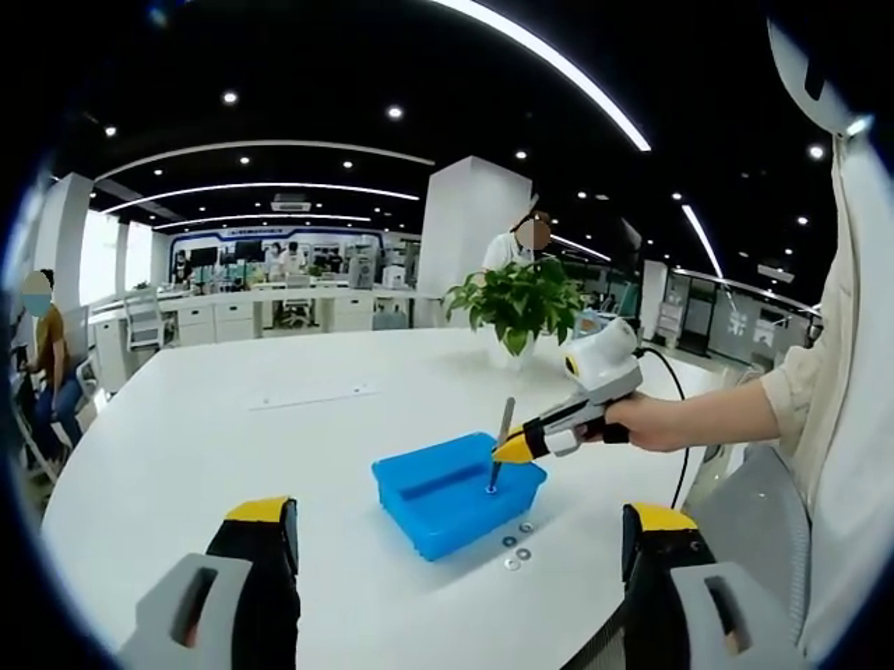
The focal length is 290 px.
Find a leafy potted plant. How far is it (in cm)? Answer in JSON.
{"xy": [528, 300], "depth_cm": 73.1}
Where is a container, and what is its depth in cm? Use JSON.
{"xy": [433, 487], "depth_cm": 34.3}
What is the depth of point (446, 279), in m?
3.113
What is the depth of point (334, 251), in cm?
516.9
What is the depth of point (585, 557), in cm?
24.6
